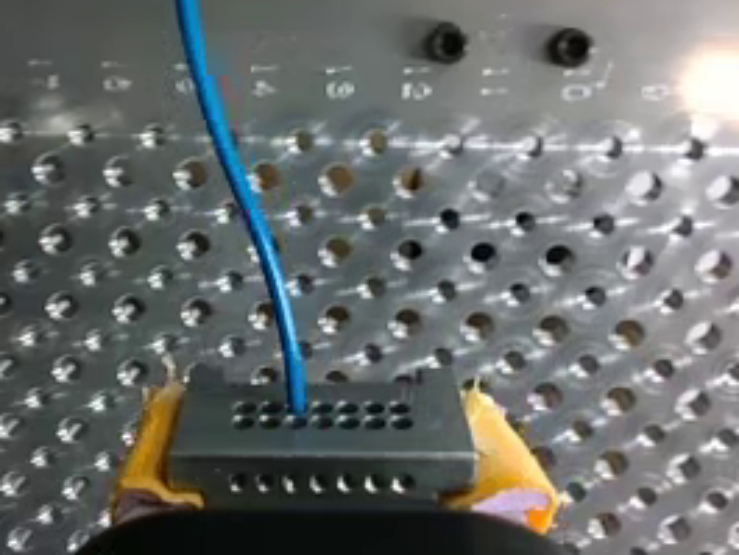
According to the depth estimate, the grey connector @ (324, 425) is 125mm from the camera.
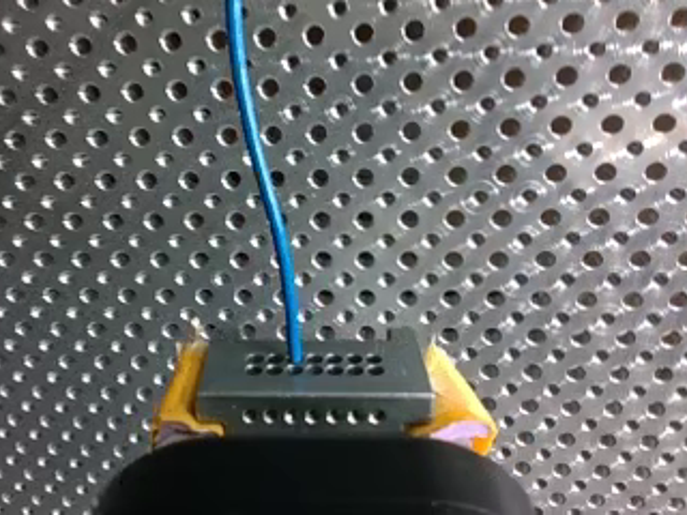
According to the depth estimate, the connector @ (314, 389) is 119mm from the camera.
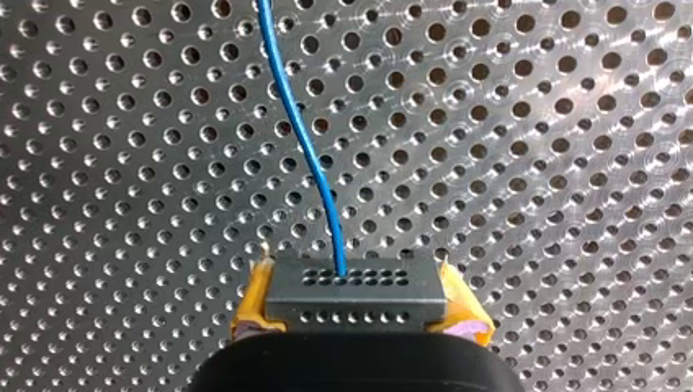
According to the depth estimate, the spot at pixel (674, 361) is 301mm from the camera.
